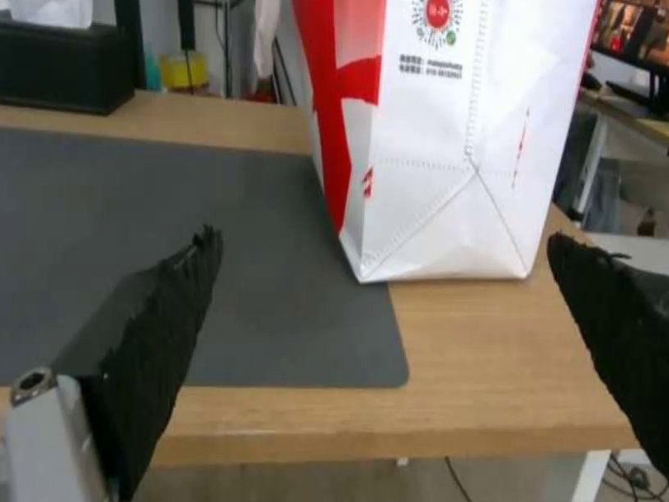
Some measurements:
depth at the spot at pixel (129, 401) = 8.2 centimeters
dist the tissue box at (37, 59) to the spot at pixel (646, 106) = 169.5 centimeters
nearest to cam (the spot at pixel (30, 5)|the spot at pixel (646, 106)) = the spot at pixel (30, 5)
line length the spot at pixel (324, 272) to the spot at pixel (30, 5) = 62.7 centimeters
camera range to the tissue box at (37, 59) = 64.6 centimeters
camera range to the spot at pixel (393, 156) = 37.0 centimeters
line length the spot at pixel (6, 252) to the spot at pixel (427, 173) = 41.2 centimeters
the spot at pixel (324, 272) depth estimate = 42.9 centimeters
